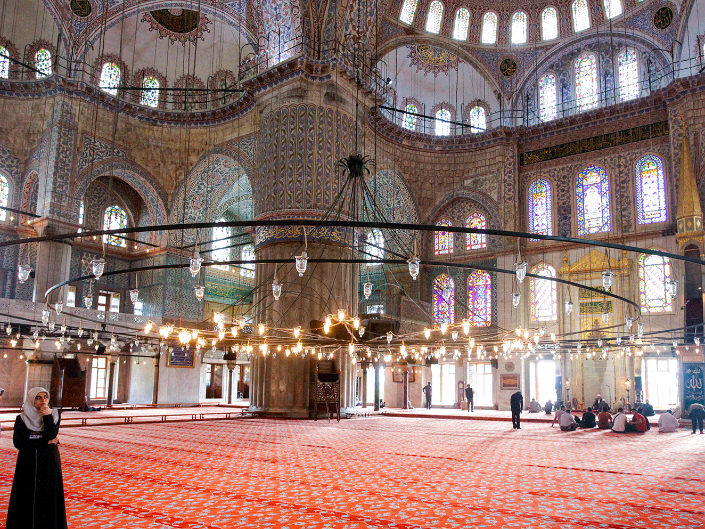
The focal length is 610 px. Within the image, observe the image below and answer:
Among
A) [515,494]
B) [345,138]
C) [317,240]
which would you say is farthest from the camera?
[345,138]

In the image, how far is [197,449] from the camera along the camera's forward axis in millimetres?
7854

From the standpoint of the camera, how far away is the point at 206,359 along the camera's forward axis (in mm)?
21352

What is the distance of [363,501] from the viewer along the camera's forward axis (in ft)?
15.1

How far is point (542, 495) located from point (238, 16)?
1543cm

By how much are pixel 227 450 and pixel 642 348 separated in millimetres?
10319

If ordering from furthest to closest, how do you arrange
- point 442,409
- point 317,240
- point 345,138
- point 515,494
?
point 442,409, point 345,138, point 317,240, point 515,494

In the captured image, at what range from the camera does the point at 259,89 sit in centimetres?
1455

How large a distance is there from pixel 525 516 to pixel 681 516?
3.56 feet

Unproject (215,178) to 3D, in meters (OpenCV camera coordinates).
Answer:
(-4.03, -2.53, 18.23)

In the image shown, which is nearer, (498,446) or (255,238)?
(498,446)

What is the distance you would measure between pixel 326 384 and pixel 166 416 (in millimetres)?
3951

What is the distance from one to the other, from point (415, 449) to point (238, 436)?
302cm

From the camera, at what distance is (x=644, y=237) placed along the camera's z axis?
50.6 feet

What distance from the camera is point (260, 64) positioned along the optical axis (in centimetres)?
1465

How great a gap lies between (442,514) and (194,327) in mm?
12508

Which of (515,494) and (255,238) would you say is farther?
(255,238)

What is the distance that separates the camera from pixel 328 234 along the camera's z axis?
1333 cm

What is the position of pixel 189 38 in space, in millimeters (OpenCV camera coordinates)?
(-4704, -6551, 17932)

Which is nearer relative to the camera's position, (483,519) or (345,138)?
(483,519)

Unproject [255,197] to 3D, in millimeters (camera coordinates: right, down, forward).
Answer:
(-2335, -1631, 14977)

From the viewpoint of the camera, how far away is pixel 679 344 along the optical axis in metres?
11.5

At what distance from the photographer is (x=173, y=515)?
4.15m
